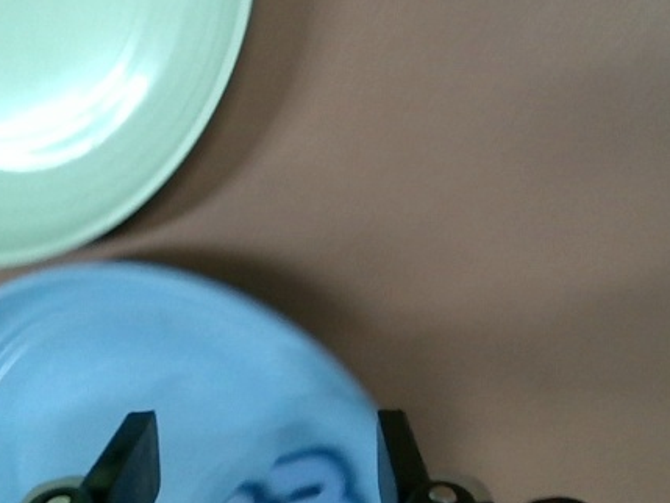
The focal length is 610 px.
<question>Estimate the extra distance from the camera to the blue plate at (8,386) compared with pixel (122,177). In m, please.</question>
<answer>0.033</answer>
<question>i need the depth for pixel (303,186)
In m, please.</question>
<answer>0.199</answer>
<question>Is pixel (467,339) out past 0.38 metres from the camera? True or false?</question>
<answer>False.</answer>
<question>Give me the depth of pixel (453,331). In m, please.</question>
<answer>0.201</answer>
